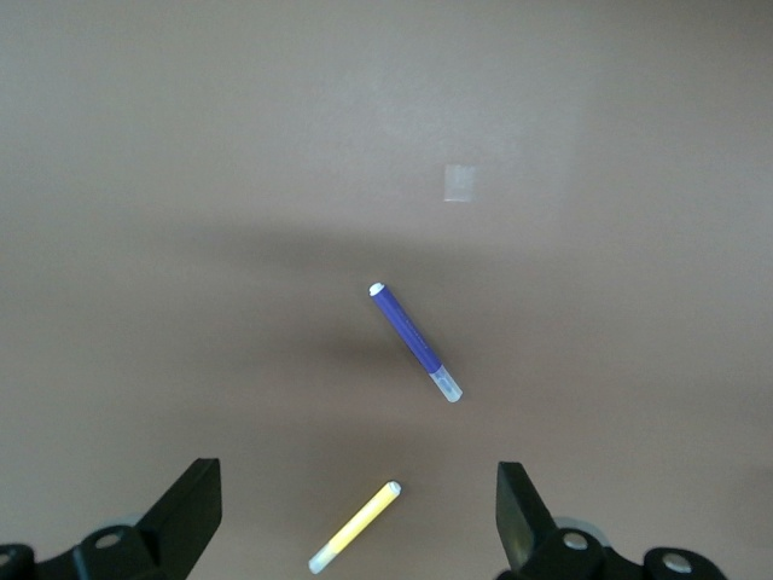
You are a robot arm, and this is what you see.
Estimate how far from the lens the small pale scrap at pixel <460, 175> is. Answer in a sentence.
I'd estimate 39.8 centimetres.
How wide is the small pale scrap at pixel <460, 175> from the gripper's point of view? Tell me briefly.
Roughly 2.6 centimetres.
